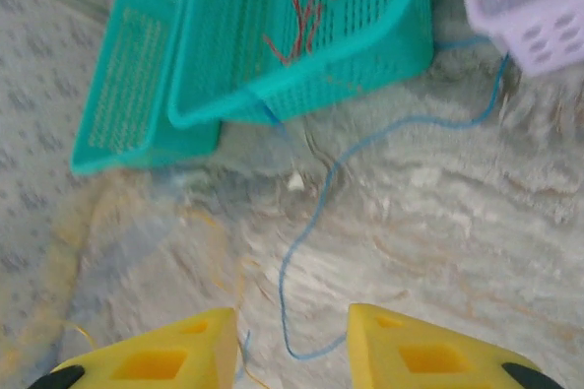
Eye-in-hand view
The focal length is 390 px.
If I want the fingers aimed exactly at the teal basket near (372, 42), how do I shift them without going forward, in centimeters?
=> 5 centimetres to the right / 5 centimetres up.
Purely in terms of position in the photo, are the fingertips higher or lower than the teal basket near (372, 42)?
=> Lower.
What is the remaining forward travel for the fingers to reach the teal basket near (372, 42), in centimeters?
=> About 17 centimetres.
